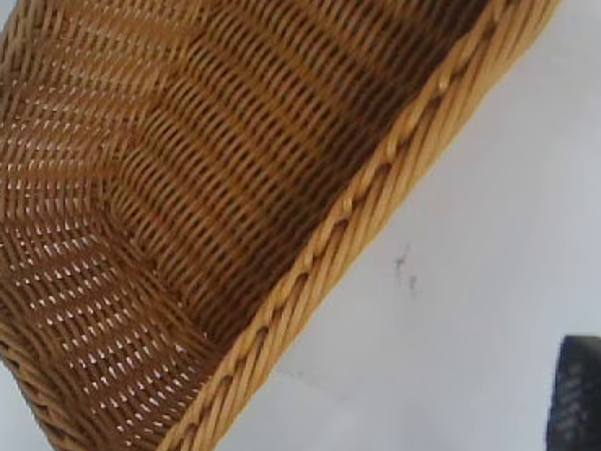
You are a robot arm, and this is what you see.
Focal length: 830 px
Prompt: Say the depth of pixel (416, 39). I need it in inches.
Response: ~12.5 inches

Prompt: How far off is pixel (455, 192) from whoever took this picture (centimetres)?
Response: ~31.6 centimetres

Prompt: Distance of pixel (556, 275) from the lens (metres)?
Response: ~0.299 metres

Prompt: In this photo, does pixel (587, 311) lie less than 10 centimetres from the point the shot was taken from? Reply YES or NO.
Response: NO

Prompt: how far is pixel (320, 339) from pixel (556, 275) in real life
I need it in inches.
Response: ~4.1 inches

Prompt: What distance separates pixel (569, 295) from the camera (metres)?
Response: ~0.297 metres

